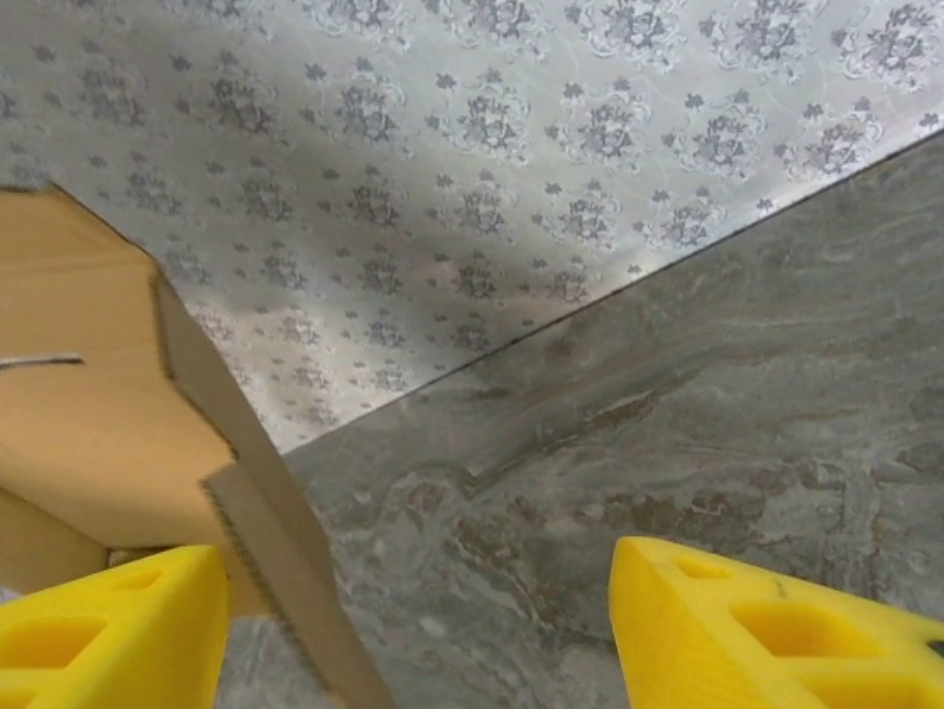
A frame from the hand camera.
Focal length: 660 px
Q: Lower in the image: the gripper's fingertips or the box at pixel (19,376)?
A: the gripper's fingertips
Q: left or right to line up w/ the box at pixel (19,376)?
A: left
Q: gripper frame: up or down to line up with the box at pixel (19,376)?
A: down
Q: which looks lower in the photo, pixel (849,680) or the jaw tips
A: pixel (849,680)
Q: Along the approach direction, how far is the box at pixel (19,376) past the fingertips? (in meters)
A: 0.162 meters
